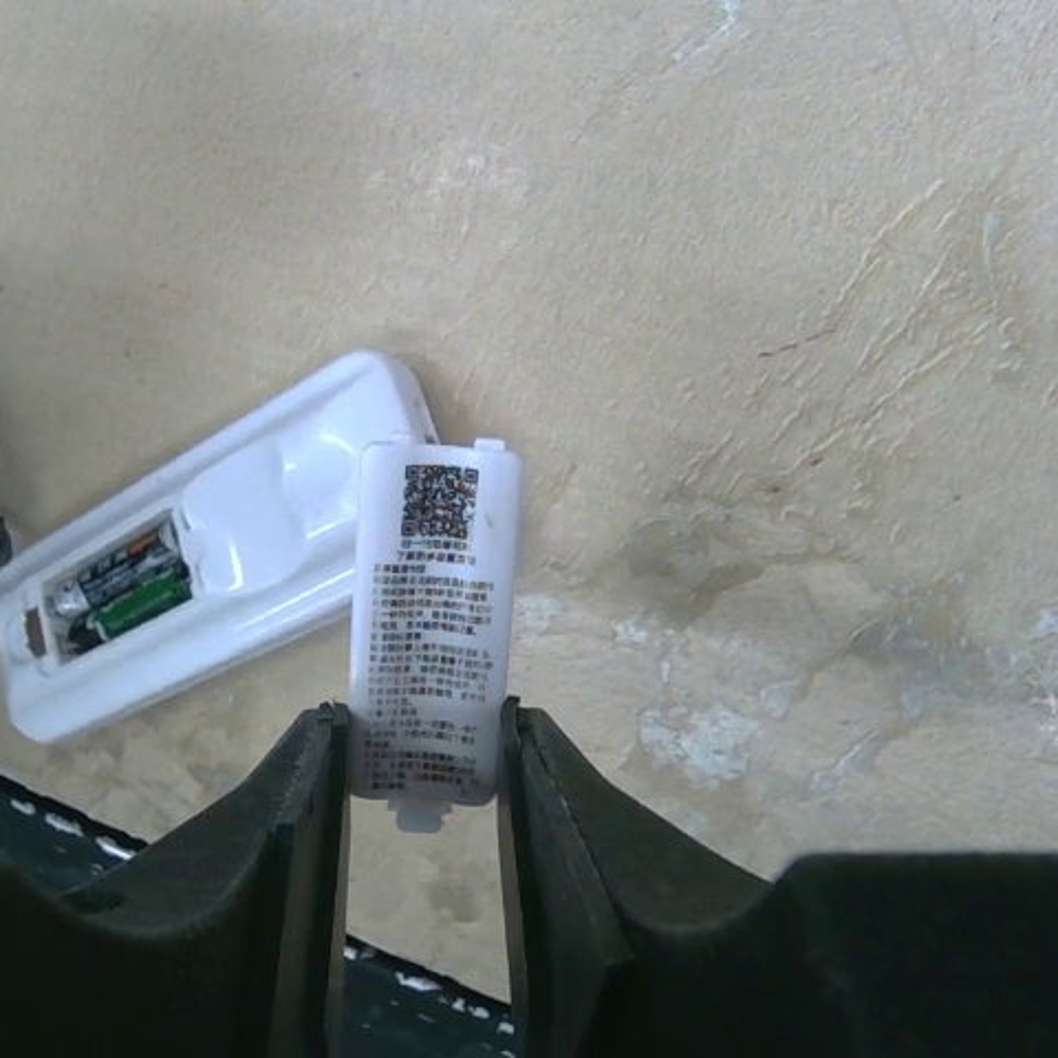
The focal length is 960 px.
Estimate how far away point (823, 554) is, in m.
0.187
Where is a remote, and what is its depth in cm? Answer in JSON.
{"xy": [217, 541], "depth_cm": 21.2}
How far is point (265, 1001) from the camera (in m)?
0.066
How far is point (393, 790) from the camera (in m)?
0.148
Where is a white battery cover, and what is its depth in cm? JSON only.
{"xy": [433, 618], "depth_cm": 14.3}
